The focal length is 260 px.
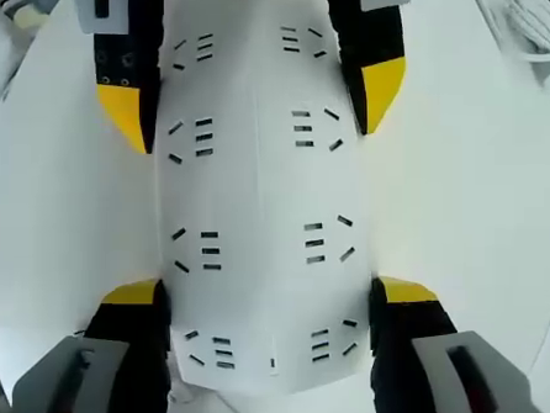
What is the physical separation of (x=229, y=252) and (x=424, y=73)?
0.154 metres

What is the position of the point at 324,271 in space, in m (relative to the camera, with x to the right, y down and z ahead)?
(0.020, 0.026, 0.101)

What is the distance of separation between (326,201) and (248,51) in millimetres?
74

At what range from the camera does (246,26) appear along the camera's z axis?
0.101 m

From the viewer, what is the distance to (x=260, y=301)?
0.313 ft

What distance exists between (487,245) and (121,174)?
8.98 inches

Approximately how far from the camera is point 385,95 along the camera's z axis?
0.096 m

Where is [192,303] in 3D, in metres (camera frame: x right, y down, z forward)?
(-0.033, 0.041, 0.099)

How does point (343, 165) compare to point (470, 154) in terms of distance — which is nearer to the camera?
point (343, 165)

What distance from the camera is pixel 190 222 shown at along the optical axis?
10.1 cm

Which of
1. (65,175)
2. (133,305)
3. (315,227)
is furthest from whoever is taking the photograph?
(65,175)

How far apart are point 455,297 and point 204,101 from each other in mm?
178

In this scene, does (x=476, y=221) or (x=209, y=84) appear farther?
(x=476, y=221)

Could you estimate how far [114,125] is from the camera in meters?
0.126

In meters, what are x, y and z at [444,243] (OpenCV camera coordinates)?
(0.098, 0.025, 0.127)

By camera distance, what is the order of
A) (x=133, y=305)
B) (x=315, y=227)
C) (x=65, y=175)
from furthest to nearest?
(x=65, y=175) > (x=315, y=227) > (x=133, y=305)

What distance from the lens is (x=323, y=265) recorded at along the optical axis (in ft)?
0.331

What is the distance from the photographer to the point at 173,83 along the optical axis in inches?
4.14

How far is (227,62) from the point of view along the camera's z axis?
10.1 centimetres

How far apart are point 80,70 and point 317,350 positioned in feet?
0.715

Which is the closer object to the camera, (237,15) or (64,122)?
(237,15)

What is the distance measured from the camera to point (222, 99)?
3.97 inches

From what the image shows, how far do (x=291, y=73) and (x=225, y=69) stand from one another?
0.030 meters
